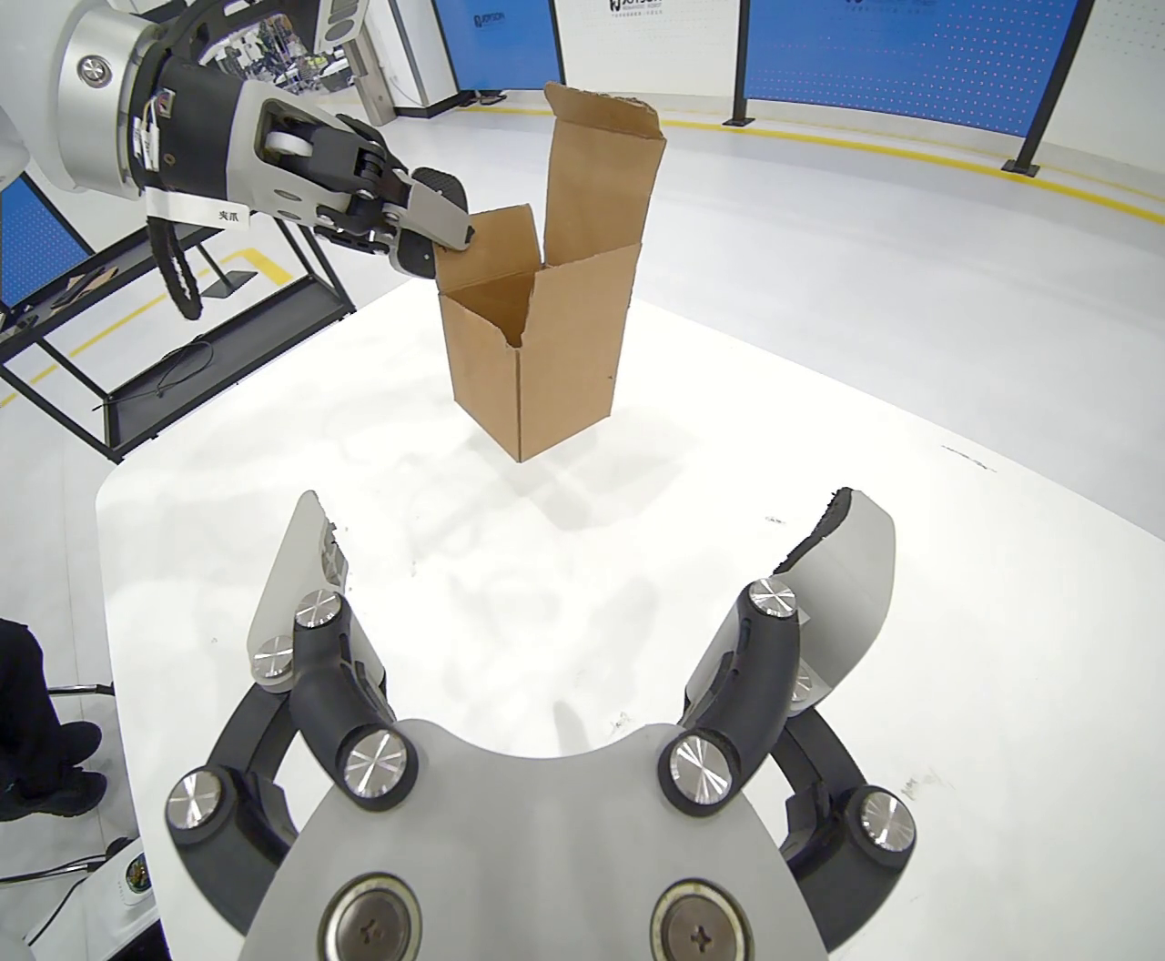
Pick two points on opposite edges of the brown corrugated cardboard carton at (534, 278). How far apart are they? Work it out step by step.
Real span: about 20.6 cm
Endpoints: (500, 445), (573, 89)
Span in the image = sqrt((573 - 500)^2 + (445 - 89)^2) = 363 px
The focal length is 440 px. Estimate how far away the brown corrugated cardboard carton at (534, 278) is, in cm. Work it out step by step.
Depth = focal length * real span / span in the image = 440 * 20.6 / 363 = 25.0 cm
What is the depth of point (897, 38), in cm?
177.5
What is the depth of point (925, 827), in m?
0.19
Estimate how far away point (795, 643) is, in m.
0.07
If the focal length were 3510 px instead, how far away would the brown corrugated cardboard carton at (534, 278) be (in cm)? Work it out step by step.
Depth = focal length * real span / span in the image = 3510 * 20.6 / 363 = 199.2 cm
